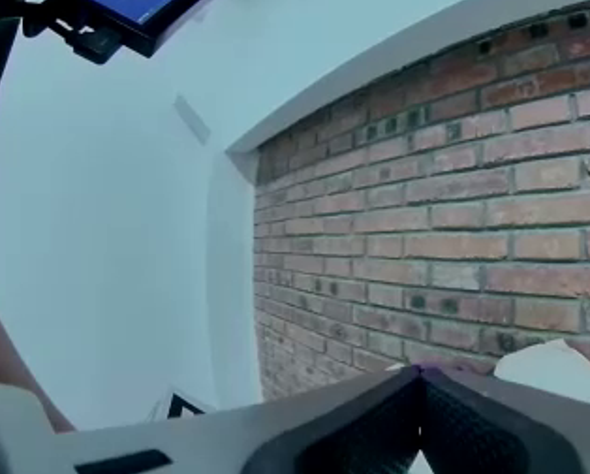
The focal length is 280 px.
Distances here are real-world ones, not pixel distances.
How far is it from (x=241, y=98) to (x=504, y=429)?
3.939 ft

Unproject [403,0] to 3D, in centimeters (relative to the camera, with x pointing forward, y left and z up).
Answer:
(41.1, -16.0, 44.5)

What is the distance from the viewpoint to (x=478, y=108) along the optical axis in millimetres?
412

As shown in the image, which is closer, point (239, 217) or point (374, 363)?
point (374, 363)

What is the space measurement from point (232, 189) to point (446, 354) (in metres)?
1.022

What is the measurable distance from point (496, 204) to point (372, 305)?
0.365 m

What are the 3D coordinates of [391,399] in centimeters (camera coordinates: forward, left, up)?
(8.5, -2.8, -5.5)

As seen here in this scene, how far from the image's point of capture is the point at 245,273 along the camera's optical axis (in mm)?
1237

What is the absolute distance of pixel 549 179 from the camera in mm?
302

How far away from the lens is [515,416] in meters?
0.052

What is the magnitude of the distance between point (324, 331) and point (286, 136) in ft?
2.258

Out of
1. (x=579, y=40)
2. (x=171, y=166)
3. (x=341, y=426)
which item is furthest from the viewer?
(x=171, y=166)

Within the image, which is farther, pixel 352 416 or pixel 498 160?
pixel 498 160

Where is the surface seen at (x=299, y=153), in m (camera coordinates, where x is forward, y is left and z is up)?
(0.954, -0.007, 0.276)

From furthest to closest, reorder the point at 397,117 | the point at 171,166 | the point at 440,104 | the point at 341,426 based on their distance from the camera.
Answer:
the point at 171,166 → the point at 397,117 → the point at 440,104 → the point at 341,426

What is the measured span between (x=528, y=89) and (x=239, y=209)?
1.097 meters

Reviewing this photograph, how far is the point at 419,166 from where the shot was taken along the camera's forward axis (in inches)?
20.77

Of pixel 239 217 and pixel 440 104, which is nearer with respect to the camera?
pixel 440 104

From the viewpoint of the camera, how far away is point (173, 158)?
3.906 ft

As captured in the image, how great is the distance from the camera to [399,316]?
563 millimetres

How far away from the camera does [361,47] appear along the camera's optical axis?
0.498 metres

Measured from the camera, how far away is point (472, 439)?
0.061 meters

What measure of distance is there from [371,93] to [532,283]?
59.4 cm
